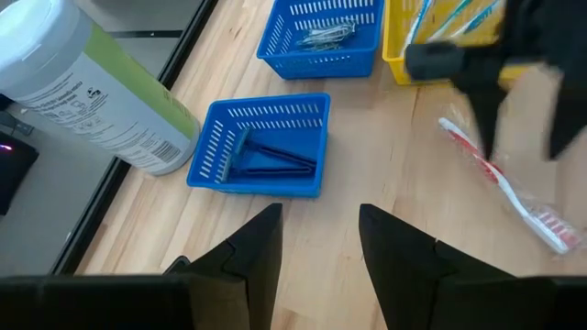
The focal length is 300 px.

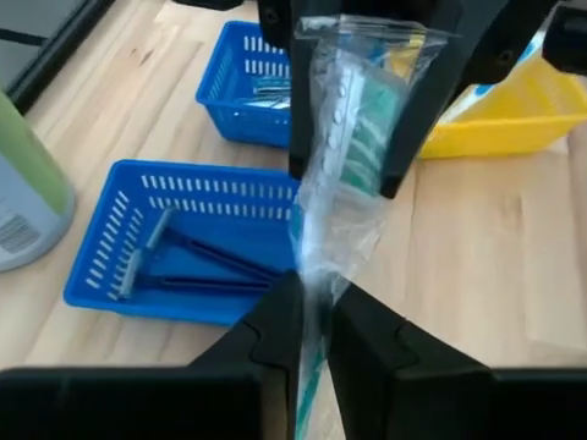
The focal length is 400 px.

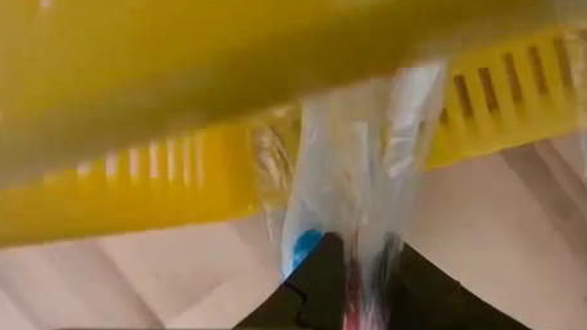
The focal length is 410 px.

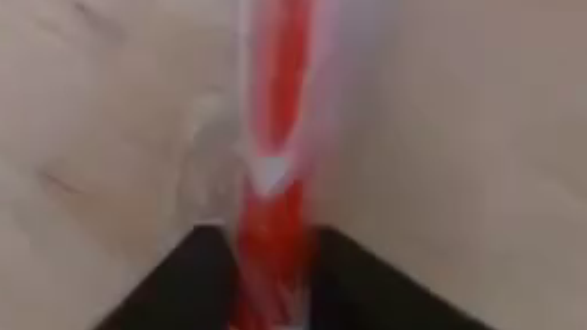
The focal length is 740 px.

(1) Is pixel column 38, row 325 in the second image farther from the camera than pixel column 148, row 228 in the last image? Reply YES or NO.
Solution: YES
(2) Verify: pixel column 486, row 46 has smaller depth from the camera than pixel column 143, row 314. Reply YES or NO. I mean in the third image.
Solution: YES
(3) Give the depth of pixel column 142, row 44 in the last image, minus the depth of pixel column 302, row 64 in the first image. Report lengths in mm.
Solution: -285 millimetres
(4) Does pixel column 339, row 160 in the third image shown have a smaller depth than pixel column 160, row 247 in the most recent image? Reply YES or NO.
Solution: NO
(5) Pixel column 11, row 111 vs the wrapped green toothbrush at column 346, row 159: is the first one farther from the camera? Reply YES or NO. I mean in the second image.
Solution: YES
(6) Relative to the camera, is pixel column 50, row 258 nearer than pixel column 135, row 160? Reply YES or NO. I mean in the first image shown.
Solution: NO
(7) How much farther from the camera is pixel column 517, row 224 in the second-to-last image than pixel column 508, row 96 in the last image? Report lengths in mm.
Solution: 26 millimetres
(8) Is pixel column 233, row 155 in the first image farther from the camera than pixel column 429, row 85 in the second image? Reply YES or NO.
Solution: YES
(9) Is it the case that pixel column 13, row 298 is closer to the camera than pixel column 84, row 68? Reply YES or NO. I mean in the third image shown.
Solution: NO
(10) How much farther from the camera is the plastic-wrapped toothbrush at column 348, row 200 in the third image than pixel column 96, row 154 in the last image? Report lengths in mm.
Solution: 22 millimetres
